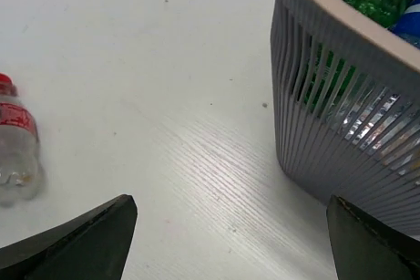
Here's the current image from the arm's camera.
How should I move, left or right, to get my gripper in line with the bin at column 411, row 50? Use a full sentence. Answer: To center on the bin at column 411, row 50, the arm must translate right.
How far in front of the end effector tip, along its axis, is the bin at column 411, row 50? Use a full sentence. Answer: In the gripper's forward direction, the gap from the tips to the bin at column 411, row 50 measures 2.6 centimetres.
